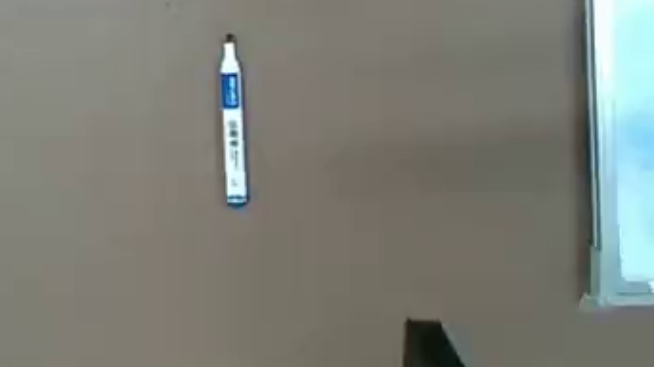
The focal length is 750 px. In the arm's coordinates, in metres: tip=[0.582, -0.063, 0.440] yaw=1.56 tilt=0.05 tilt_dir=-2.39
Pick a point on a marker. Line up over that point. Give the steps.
Marker: pixel (230, 69)
Going straight down, the gripper lands at: (250, 105)
Offset right in the image ≈ -0.014 m
Offset up in the image ≈ 0.029 m
Image right, in the arm's axes = (cos(yaw), sin(yaw)) = (cos(1.56), sin(1.56)) = (0.011, 1.000)
Image up, in the arm's axes = (-sin(yaw), cos(yaw)) = (-1.000, 0.011)
Move = offset right * image right + offset up * image up = -0.014 * (0.011, 1.000) + 0.029 * (-1.000, 0.011) = (-0.029, -0.014) m
Goal = tip + move = (0.582, -0.063) + (-0.029, -0.014) = (0.553, -0.077) m
Distance to move = sqrt((-0.029)^2 + (-0.014)^2) = 0.032 m
Already lined up (within 0.02 m)? 0.032 >= 0.02, so no
